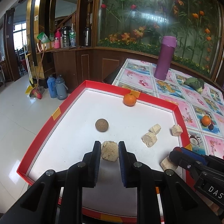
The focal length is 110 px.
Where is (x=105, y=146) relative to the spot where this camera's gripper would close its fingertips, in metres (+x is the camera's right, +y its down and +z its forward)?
(-0.006, 0.009, 0.019)

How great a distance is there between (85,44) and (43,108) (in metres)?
1.156

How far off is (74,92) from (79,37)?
4.719 feet

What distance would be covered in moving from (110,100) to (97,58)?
130.2 centimetres

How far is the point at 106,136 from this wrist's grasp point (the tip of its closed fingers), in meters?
0.056

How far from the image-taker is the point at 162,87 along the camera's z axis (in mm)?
394

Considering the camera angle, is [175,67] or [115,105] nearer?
[115,105]

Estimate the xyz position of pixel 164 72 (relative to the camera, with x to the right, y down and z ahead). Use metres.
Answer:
(0.250, -0.188, 0.435)

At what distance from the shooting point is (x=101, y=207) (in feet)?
0.318

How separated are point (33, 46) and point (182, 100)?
2193 millimetres

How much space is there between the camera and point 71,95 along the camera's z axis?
0.221 metres

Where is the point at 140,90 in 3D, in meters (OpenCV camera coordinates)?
(0.098, -0.074, 0.350)

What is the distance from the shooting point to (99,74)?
1.505 meters

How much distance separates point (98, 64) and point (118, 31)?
0.565 m

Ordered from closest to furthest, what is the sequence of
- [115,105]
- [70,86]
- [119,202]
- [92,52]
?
[119,202]
[115,105]
[92,52]
[70,86]

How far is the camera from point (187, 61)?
3.505ft

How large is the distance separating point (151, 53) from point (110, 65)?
58.2 cm

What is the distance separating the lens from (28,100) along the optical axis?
1.499 metres

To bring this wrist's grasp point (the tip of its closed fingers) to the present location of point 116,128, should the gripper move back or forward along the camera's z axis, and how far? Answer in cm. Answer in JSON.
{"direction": "forward", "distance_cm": 7.4}

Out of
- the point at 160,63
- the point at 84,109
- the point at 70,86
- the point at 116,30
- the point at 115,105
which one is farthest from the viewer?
the point at 70,86

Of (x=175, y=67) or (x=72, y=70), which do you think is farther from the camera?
(x=72, y=70)

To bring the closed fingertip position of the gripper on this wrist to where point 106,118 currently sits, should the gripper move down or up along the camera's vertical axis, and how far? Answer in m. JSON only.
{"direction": "up", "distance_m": 0.028}

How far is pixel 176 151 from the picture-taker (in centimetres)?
12.4

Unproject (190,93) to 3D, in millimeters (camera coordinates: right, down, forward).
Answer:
(377, -95, 408)

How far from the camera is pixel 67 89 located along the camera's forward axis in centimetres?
150.1

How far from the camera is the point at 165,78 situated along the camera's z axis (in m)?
0.459

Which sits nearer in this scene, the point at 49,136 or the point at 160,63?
the point at 49,136
